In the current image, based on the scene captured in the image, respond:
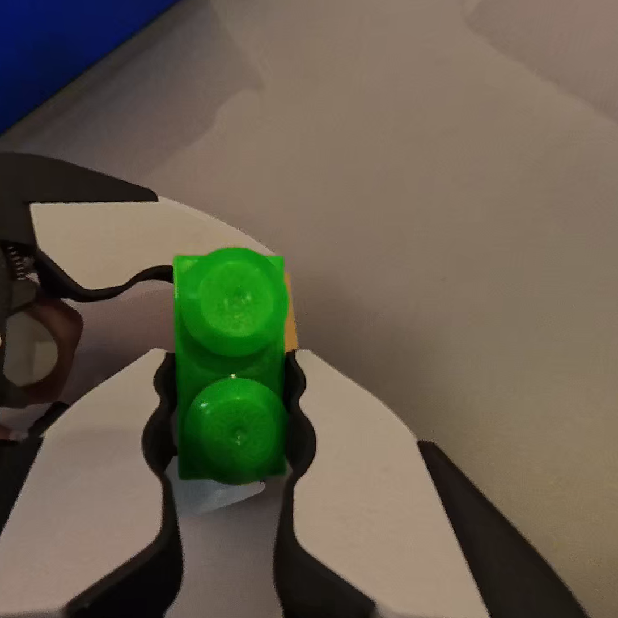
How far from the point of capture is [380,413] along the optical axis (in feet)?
0.33

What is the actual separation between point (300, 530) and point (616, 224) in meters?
0.22

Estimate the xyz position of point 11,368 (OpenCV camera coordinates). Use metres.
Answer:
(-0.098, 0.019, 0.133)

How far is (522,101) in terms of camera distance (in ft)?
0.86

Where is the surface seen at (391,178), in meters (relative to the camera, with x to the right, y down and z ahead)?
(0.037, -0.061, 0.255)

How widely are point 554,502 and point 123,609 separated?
185 mm

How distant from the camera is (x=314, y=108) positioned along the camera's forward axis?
0.28m

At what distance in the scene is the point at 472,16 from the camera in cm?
28.6

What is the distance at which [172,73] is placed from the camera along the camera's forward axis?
0.30 meters

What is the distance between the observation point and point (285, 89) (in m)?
0.28

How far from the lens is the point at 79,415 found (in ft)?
0.29

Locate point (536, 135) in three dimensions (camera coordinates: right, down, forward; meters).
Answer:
(0.102, -0.076, 0.256)

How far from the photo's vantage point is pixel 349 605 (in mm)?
60

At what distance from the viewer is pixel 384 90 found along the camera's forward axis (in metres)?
0.28
